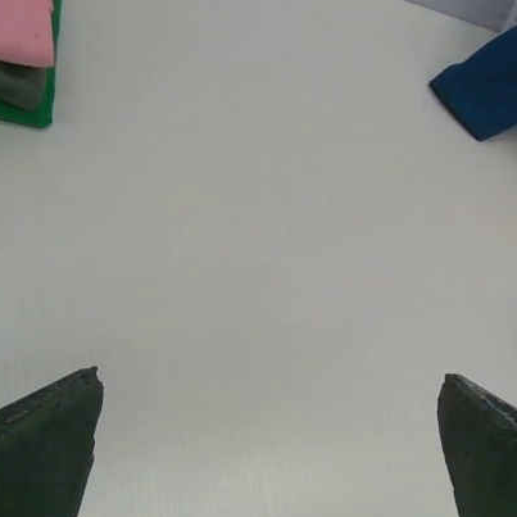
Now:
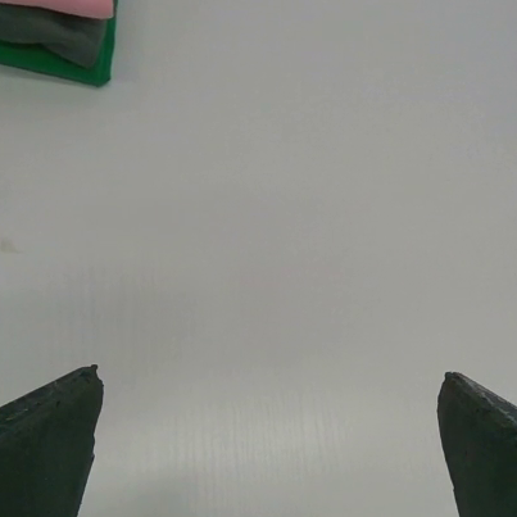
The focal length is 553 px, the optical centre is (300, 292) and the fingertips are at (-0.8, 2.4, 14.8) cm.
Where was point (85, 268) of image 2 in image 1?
[35, 292]
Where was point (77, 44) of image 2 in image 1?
[21, 89]
